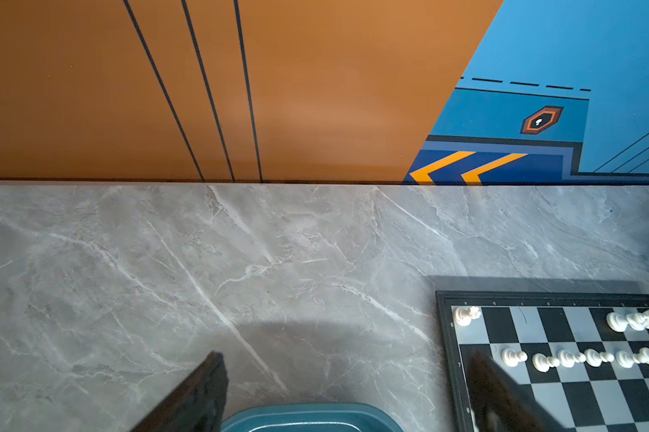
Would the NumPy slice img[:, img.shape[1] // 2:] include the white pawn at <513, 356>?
yes

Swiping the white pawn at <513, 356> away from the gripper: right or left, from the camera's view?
right

